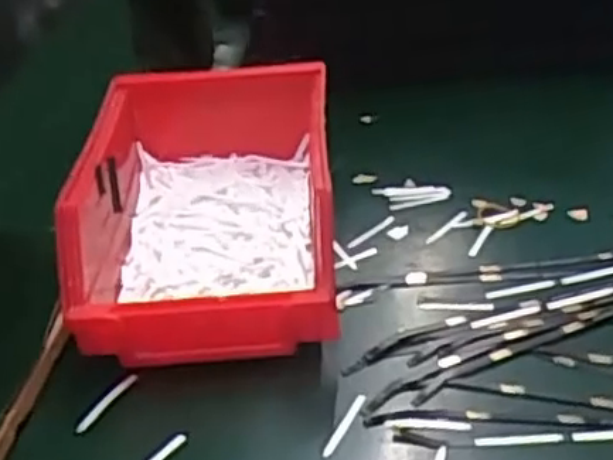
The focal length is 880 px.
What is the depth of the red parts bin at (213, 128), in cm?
39.2
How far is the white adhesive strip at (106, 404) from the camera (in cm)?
34.2
